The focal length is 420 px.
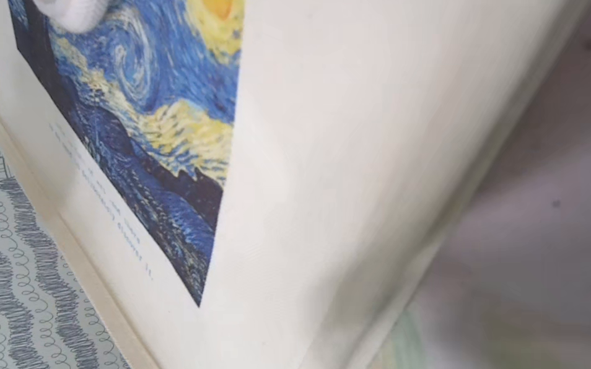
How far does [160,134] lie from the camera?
15.7 centimetres

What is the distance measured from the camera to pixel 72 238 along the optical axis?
266mm

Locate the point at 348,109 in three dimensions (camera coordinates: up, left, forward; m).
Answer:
(0.012, -0.009, 0.077)

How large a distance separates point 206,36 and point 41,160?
242 millimetres

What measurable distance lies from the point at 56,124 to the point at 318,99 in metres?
0.235

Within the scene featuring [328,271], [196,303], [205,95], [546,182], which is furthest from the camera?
[196,303]

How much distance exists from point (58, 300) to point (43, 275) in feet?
0.121

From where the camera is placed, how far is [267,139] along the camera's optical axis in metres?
0.103

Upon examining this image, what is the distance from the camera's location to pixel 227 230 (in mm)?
135

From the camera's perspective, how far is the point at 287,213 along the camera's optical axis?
0.106m

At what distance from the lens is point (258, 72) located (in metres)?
0.098

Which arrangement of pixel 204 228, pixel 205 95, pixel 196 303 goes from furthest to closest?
1. pixel 196 303
2. pixel 204 228
3. pixel 205 95

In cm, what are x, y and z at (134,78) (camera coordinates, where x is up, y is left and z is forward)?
(3.7, 6.2, 16.2)

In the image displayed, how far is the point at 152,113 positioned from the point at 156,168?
0.021 metres

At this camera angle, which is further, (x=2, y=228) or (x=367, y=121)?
(x=2, y=228)

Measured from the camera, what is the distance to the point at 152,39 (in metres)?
0.143

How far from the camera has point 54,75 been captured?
236 millimetres

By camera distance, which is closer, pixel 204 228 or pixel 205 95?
pixel 205 95

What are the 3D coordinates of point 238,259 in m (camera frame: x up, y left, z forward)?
(-0.024, 0.019, 0.136)

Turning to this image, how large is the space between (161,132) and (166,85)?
2.0 centimetres

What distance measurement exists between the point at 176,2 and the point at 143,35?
3.1 cm

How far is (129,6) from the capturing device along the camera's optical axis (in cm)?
14.9

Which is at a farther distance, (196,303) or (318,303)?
(196,303)
